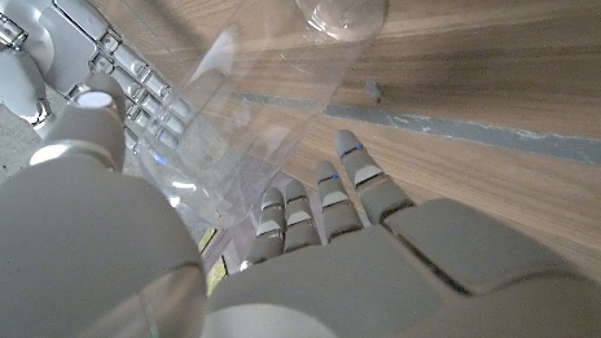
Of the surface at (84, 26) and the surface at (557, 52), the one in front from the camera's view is the surface at (557, 52).
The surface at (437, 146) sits 0.24 m from the camera.
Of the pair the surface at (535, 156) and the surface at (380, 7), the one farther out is the surface at (535, 156).
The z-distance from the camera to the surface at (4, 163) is 0.54 m.
